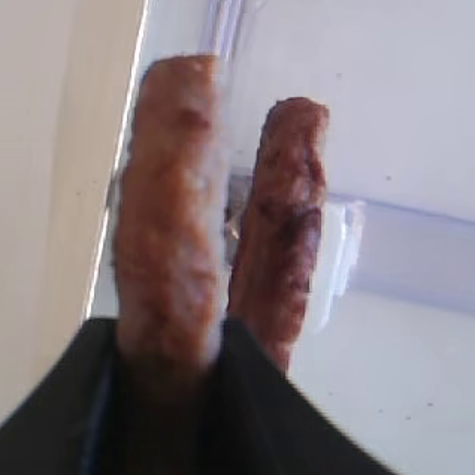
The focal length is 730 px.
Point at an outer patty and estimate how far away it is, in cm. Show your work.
Pixel: (168, 241)
Edge pixels: (120, 305), (222, 309)
Size in pixels = √((222 - 120)² + (309 - 305)²) = 102 px
Physical size ≈ 1.4 cm
Depth = focal length × physical size / size in pixels = 730 × 1.4 / 102 = 10.0 cm
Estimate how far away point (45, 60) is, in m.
0.258
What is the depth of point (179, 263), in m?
0.100
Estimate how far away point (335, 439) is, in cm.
8.2
